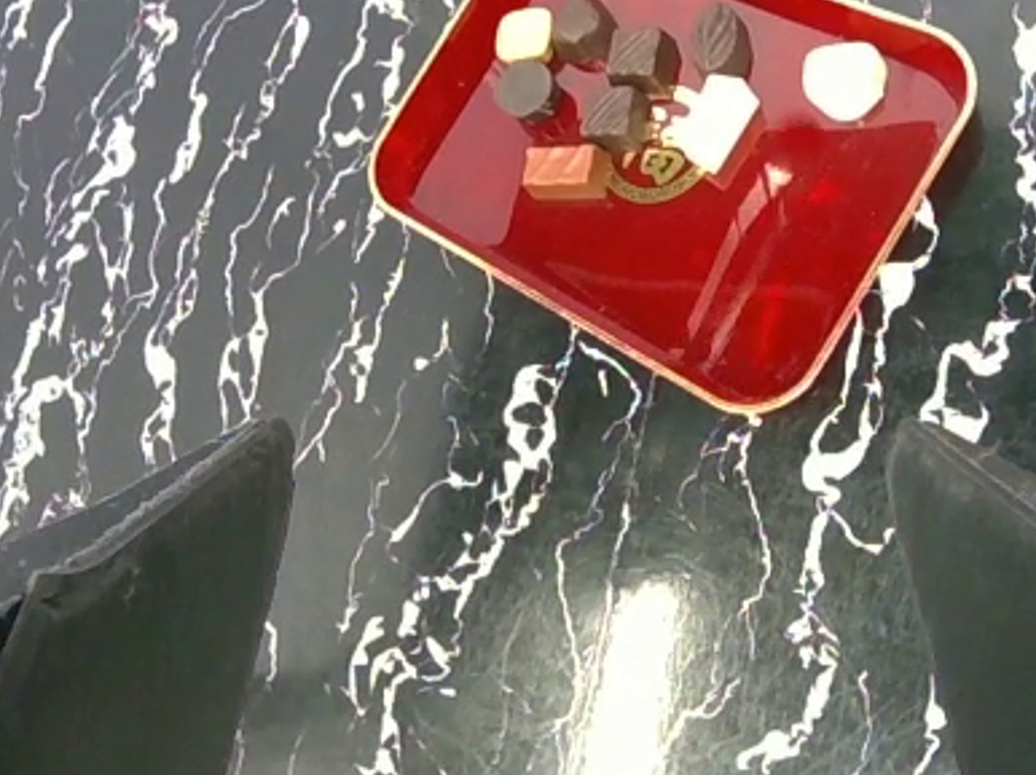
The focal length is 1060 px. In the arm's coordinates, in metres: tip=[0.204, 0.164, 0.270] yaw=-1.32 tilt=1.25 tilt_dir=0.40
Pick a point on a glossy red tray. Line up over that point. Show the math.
Glossy red tray: pixel (728, 285)
Spot straight below the gripper: (892, 589)
Gap right in the picture ≈ -0.052 m
Gap up in the picture ≈ 0.122 m
Picture right, in the arm's axes = (cos(yaw), sin(yaw)) = (cos(-1.32), sin(-1.32)) = (0.248, -0.969)
Picture up, in the arm's axes = (-sin(yaw), cos(yaw)) = (0.969, 0.248)
Move = gap right × picture right + gap up × picture up = -0.052 × (0.248, -0.969) + 0.122 × (0.969, 0.248) = (0.105, 0.081) m
Goal = tip + move = (0.204, 0.164) + (0.105, 0.081) = (0.309, 0.245) m
Length of the move = √(0.105² + 0.081²) = 0.133 m
Lined up to begin with (within 0.02 m)? 0.133 ≥ 0.02, so no
